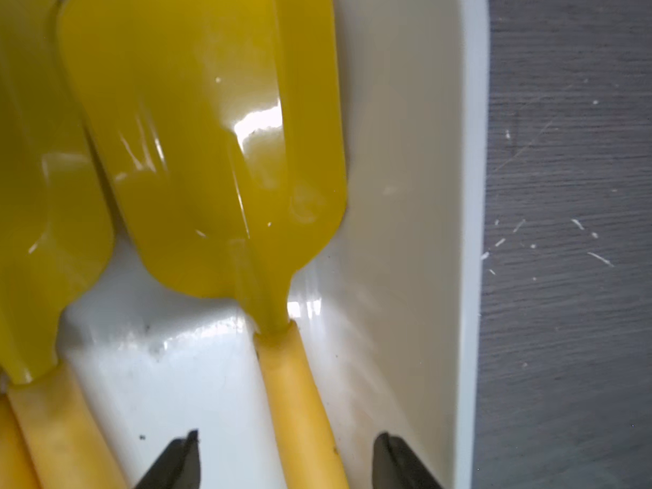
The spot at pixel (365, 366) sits 5.3 inches from the camera.
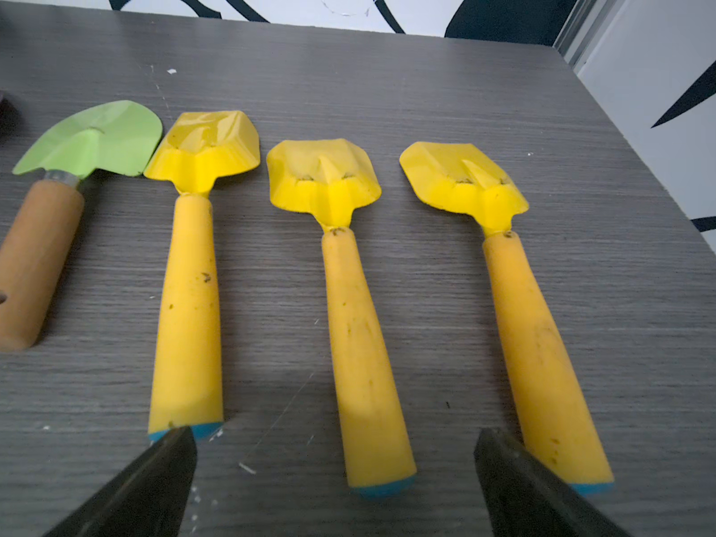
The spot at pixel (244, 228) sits 7.1 inches from the camera.
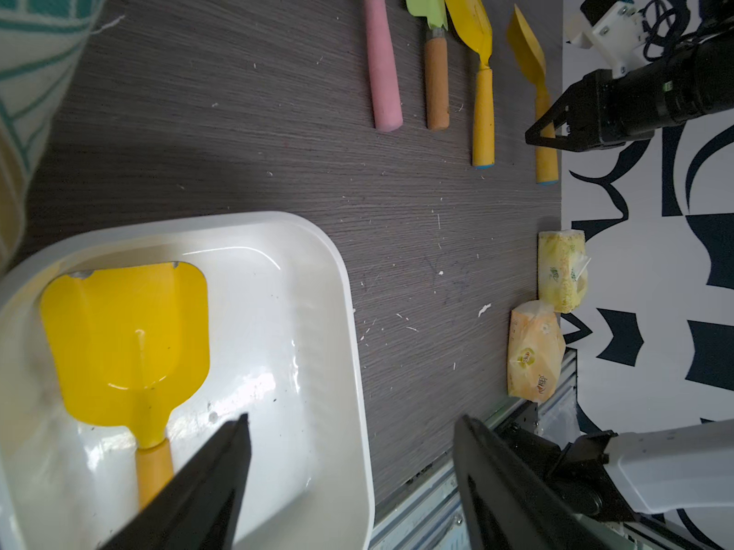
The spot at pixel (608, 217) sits 24.4 inches from the camera.
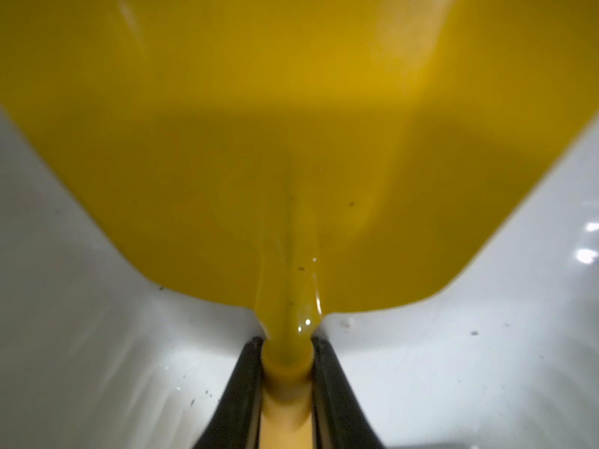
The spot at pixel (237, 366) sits 2.9 inches from the camera.
